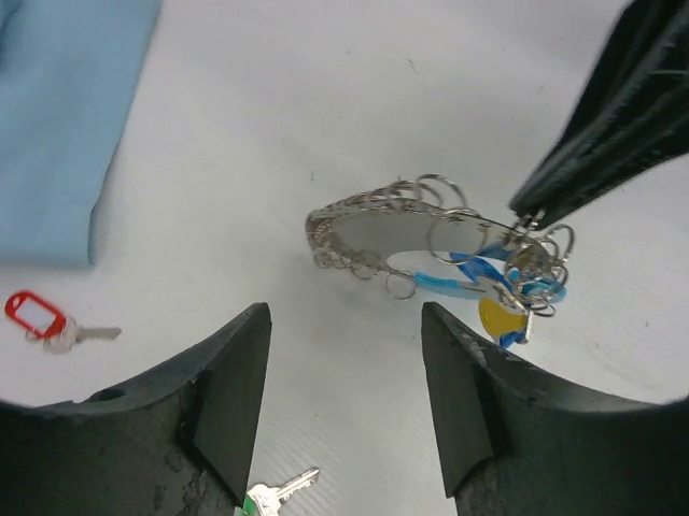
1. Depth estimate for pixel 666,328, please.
In camera coordinates, pixel 666,328 has a depth of 29.4 centimeters.
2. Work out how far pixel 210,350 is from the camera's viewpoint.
Pixel 210,350 has a depth from the camera of 9.9 centimeters.
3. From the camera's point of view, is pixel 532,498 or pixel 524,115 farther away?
Measured from the camera, the farther of pixel 524,115 and pixel 532,498 is pixel 524,115.
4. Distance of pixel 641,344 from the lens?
The z-distance from the camera to pixel 641,344 is 29.0 centimeters.
